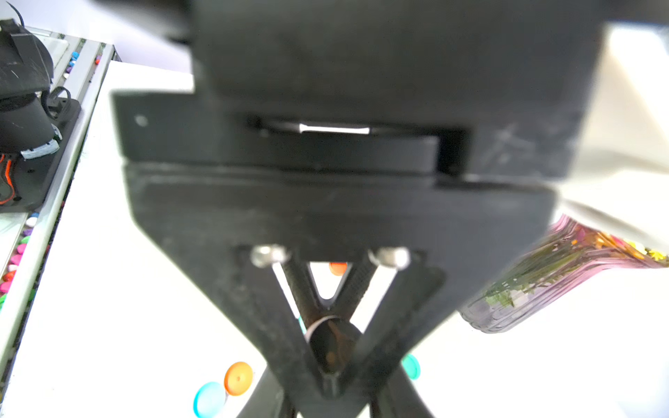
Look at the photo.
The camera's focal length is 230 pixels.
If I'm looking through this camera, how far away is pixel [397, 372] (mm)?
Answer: 68
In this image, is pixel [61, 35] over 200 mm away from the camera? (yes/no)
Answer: yes
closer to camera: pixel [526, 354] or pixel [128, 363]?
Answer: pixel [128, 363]
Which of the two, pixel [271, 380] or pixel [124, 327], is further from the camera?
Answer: pixel [124, 327]
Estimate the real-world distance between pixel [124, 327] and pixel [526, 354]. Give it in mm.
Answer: 544
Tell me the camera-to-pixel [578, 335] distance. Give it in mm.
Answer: 427
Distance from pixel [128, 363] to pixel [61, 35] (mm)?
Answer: 612
